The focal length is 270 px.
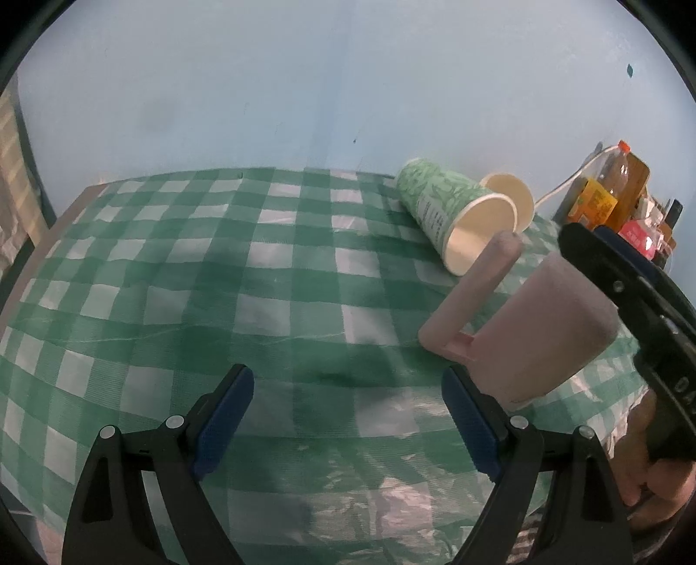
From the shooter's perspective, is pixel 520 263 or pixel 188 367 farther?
pixel 520 263

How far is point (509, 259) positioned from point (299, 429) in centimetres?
13.4

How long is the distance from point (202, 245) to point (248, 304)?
77 millimetres

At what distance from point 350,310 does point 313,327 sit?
0.097 ft

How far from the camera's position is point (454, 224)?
190 mm

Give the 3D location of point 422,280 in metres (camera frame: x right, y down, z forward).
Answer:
(0.063, -0.009, 0.217)

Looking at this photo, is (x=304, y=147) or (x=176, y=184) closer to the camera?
(x=176, y=184)

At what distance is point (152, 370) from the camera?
0.121 meters

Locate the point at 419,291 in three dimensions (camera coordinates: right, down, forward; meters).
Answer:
(0.058, -0.001, 0.207)

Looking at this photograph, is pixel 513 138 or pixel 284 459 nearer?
pixel 284 459

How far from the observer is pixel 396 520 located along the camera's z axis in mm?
97

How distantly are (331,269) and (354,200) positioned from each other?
0.119m

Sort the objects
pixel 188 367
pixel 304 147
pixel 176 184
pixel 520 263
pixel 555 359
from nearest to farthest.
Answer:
1. pixel 555 359
2. pixel 188 367
3. pixel 176 184
4. pixel 520 263
5. pixel 304 147

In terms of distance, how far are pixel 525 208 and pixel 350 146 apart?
242mm

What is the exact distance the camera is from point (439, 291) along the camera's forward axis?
0.698 ft

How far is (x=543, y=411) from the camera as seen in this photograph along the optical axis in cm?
15.0

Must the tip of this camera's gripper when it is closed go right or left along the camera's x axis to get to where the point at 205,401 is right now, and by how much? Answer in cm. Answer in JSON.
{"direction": "left", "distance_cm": 5.0}

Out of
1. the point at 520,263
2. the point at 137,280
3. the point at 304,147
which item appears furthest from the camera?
the point at 304,147

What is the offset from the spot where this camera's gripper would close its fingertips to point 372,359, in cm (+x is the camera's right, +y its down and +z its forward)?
(1.6, 0.6, 2.8)

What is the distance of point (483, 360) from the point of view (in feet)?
0.502

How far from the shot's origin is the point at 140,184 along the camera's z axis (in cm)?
24.4

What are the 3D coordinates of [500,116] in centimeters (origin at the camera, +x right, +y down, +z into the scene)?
(22.7, -25.9, 28.1)

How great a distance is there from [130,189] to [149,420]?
0.289 meters

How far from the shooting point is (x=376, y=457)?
0.392 feet

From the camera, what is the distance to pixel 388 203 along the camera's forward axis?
297mm

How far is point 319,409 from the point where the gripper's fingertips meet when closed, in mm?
31

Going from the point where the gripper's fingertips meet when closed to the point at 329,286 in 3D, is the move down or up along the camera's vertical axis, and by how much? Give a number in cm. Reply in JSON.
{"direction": "up", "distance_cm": 3.9}
